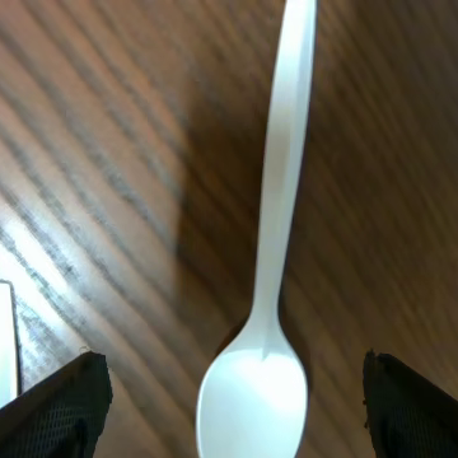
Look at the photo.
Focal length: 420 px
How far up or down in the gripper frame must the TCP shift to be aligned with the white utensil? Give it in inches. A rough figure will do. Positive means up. -2
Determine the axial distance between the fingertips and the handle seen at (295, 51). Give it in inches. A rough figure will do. 3
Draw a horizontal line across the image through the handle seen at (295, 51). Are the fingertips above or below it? below
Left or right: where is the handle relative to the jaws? right
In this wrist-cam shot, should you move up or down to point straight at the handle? up
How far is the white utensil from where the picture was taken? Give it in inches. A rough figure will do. 6
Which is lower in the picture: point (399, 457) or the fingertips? point (399, 457)
